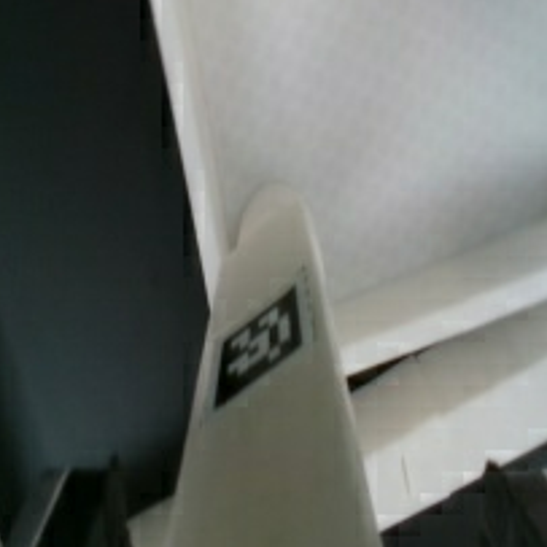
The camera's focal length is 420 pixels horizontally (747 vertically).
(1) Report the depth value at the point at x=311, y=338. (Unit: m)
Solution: That's 0.089 metres.
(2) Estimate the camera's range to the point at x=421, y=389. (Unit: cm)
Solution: 17.8 centimetres or so.
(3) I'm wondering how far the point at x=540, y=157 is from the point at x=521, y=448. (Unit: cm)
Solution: roughly 6.7 centimetres
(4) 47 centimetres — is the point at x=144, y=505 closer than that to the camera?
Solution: yes
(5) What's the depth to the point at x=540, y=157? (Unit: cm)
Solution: Roughly 17.6 centimetres.
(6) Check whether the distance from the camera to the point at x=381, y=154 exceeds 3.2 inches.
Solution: yes
